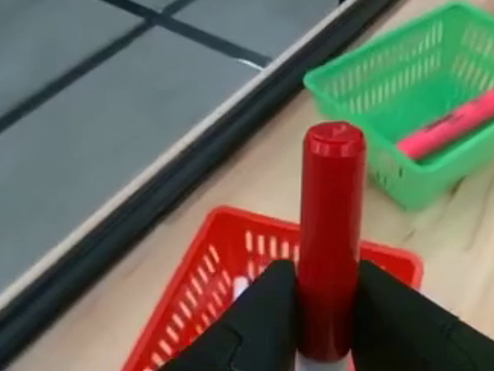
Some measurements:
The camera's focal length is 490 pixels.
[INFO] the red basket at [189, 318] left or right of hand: left
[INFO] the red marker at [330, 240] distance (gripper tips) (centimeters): 2.7
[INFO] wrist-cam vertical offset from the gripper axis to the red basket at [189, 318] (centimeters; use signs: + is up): -8.7
